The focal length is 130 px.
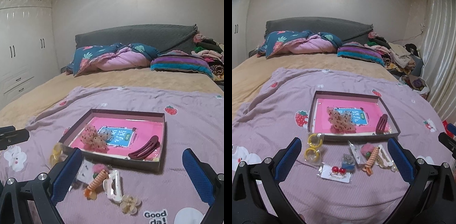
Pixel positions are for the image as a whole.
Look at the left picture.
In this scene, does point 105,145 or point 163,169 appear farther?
point 105,145

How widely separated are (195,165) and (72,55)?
117.88 inches

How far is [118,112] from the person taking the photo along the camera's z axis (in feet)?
1.69

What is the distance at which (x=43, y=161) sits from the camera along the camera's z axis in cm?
36.1

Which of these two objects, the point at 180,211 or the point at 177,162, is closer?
the point at 180,211

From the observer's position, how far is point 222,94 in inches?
22.70

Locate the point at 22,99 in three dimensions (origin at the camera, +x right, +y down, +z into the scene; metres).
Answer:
(-0.912, -0.123, 1.076)

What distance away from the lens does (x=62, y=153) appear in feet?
1.27

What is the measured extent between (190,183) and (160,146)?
14.6 cm

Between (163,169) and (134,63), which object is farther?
(134,63)

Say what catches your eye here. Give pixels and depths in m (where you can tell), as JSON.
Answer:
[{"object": "shallow box", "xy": [160, 128]}, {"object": "orange spiral clip", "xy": [95, 183], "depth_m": 0.259}, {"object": "dark red hair clip", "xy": [144, 150], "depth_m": 0.344}, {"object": "spotted fabric bow", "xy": [93, 138], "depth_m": 0.399}, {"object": "clear flower clip", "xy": [130, 203]}]

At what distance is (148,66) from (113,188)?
137.1 cm

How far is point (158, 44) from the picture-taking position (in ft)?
5.79

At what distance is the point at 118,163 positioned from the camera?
1.006ft

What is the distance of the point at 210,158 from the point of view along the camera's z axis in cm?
25.9

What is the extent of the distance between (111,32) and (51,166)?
7.412 feet

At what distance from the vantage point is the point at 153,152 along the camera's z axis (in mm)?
336

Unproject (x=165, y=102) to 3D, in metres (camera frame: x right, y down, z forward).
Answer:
(0.250, -0.047, 0.578)
